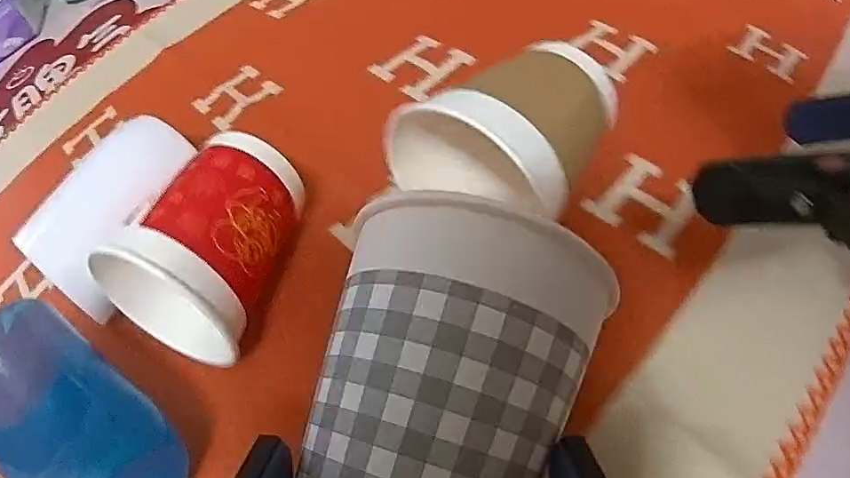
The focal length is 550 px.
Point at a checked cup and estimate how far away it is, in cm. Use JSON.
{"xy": [447, 425], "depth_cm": 10.5}
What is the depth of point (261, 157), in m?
0.214
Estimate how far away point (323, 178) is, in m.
0.268
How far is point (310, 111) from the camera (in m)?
0.292
